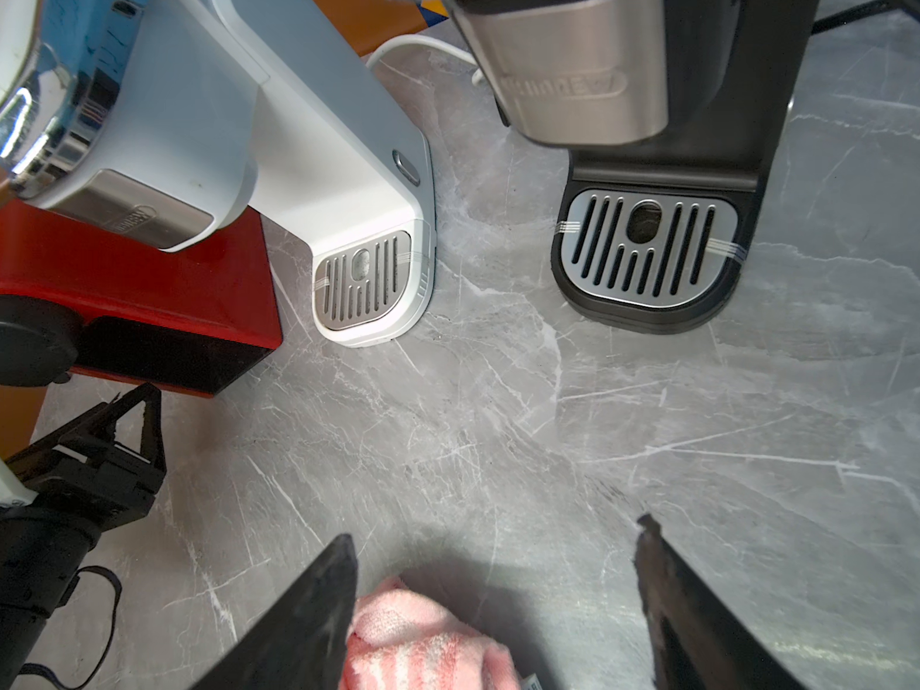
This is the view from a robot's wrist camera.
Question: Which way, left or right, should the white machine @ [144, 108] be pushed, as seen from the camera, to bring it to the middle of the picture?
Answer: Right.

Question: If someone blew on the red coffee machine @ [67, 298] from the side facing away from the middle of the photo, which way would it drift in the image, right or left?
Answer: Right.

